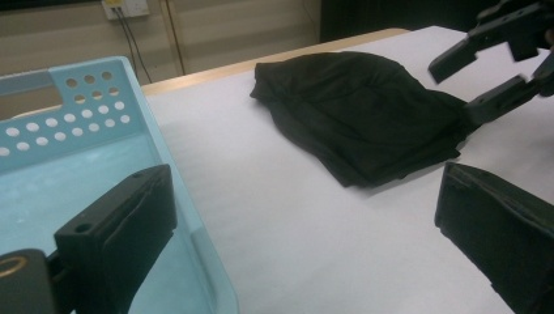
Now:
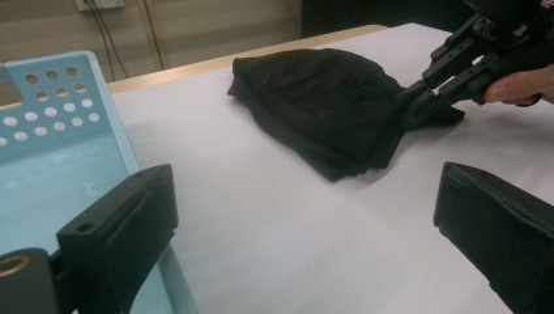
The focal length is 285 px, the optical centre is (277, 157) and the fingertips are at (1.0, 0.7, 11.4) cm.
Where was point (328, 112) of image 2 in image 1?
[349, 114]
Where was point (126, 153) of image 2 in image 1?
[163, 152]
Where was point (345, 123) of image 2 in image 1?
[366, 124]
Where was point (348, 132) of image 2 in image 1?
[369, 134]
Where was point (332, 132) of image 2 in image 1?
[353, 134]
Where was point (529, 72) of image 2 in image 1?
out of view
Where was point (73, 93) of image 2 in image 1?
[108, 96]
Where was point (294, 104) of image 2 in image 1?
[315, 106]
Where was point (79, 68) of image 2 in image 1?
[113, 73]
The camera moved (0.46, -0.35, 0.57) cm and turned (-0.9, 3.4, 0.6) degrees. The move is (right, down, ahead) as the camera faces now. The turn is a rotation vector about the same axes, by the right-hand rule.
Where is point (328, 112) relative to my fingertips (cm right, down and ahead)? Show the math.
Same point in image 1: (349, 114)
Lens distortion: small
With the camera's turn undone = (349, 114) rotated by (0.9, -3.4, -0.6) degrees = (331, 109)
Disparity in x = 331 − 328 = 3 px, too small to triangulate
Depth ≈ 28.5 cm
Right of the camera = (x − centre x) × depth / focal length = (328 − 277) × 28.5 / 285 = 5.1 cm
Down from the camera = (y − centre y) × depth / focal length = (112 − 157) × 28.5 / 285 = -4.5 cm
From the fingertips = (right, down, depth) − fingertips = (5.1, -4.5, 28.5) − (1.0, 0.7, 11.4) = (4.1, -5.2, 17.1) cm
Between the fingers? no
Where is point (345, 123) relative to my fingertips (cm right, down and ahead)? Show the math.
Same point in image 1: (366, 124)
Lens distortion: small
With the camera's turn undone = (366, 124) rotated by (0.9, -3.4, -0.6) degrees = (348, 119)
Disparity in y = 119 − 123 = -4 px, too small to triangulate
Depth ≈ 26.9 cm
Right of the camera = (x − centre x) × depth / focal length = (345 − 277) × 26.9 / 285 = 6.4 cm
Down from the camera = (y − centre y) × depth / focal length = (123 − 157) × 26.9 / 285 = -3.2 cm
From the fingertips = (right, down, depth) − fingertips = (6.4, -3.2, 26.9) − (1.0, 0.7, 11.4) = (5.4, -3.9, 15.5) cm
Between the fingers? no
